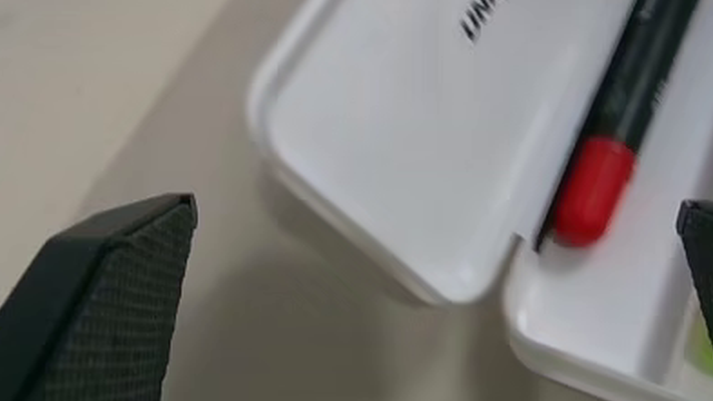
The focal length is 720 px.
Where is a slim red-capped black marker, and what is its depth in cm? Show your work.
Location: (625, 106)
Edges: (602, 87), (656, 108)
Size in pixels = sqrt((656 - 602)^2 + (108 - 87)^2) = 58 px
Physical size: about 1.6 cm
Depth = focal length * physical size / size in pixels = 720 * 1.6 / 58 = 19.9 cm
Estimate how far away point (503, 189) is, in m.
0.190
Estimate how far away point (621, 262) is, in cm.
19.1
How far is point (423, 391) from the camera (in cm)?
19.8
